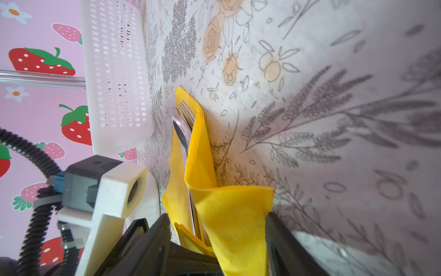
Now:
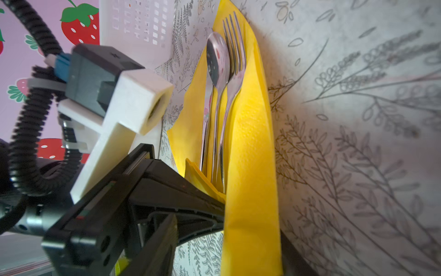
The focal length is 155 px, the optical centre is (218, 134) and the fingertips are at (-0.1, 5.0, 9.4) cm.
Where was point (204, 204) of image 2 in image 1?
[195, 264]
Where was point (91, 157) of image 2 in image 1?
[85, 251]
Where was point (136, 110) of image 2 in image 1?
[116, 200]
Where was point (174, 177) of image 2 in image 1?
[164, 245]
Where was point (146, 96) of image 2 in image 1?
[122, 187]
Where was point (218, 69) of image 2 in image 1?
[185, 139]
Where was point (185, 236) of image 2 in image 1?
out of view
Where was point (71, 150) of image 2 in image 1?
[69, 249]
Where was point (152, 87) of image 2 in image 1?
[125, 178]
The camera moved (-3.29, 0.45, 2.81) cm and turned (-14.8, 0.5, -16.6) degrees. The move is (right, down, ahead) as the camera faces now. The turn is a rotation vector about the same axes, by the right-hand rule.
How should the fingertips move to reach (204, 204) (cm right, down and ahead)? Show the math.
Same point in image 1: (195, 264)
Lens distortion: small
Corrected for the turn = (195, 264) rotated by (14.8, -0.5, 16.6) degrees = (171, 198)
Shift in x = 171 - 204 = -33 px
Pixels from centre = 171 - 218 = -47 px
Depth = (focal length × move right - pixels from centre × move ahead) / shift = (155 × (-3.29) - (-47) × 2.81) / (-33) = (-509.95 - (-132.07)) / (-33) = -377.88 / (-33) = 11.5 cm
Right of the camera ≈ -1.0 cm
Down from the camera ≈ 4.9 cm
Offset = (right, down, depth) - fingertips = (-1.0, 4.9, 11.5) - (-0.1, 5.0, 9.4) = (-0.9, -0.1, 2.1) cm
Between the fingers? no
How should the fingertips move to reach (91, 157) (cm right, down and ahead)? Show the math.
Same point in image 1: (85, 251)
Lens distortion: small, but non-square pixels can throw off triangulation
Depth by eye ≈ 9.1 cm
Right of the camera = (x - centre x) × depth / focal length = (91 - 218) × 9.1 / 155 = -7.5 cm
Down from the camera = (y - centre y) × depth / focal length = (157 - 134) × 9.1 / 155 = 1.4 cm
Offset = (right, down, depth) - fingertips = (-7.5, 1.4, 9.1) - (-0.1, 5.0, 9.4) = (-7.4, -3.6, -0.3) cm
Between the fingers? no
